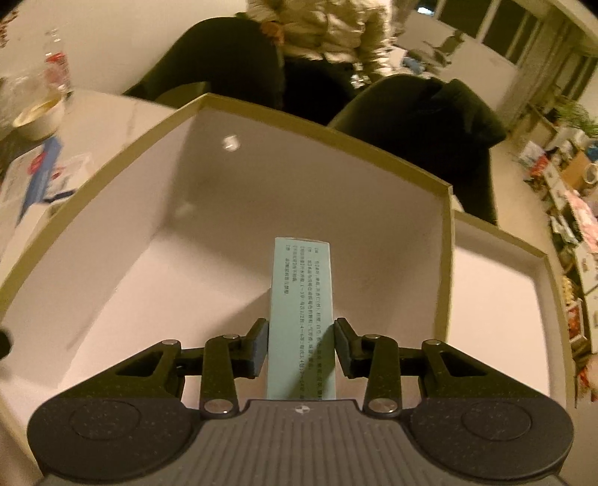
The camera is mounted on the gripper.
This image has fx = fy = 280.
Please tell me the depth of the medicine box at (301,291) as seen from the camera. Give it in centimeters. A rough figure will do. Around 13 cm.
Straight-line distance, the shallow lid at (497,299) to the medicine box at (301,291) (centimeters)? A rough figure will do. Around 31 cm.
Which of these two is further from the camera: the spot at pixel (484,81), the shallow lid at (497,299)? The spot at pixel (484,81).
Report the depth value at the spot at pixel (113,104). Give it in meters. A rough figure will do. Around 0.39 m.
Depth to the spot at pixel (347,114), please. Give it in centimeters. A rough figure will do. Around 56 cm.
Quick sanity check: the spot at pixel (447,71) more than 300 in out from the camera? No.
